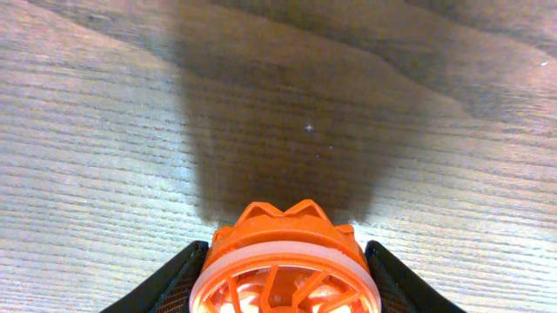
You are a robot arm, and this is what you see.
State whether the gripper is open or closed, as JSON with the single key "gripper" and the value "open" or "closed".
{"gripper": "closed"}
distance the spot at [283, 260] and the point at [195, 131]
(in mm) Digits only.
50
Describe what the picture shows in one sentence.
A bright orange, round plastic-looking object with a raised rim and spoke-like ribs sits between dark gripper fingers at the bottom of the view, above a brown wood-grain surface.
At what distance from the camera does the point at [498, 269] appear in mm? Digits only.
119
Estimate how far from the lens the spot at [283, 260] is. (in mm) Digits only.
71
Are the camera and the point at [335, 254] separated by more than 33 millimetres? Return a boolean.
True
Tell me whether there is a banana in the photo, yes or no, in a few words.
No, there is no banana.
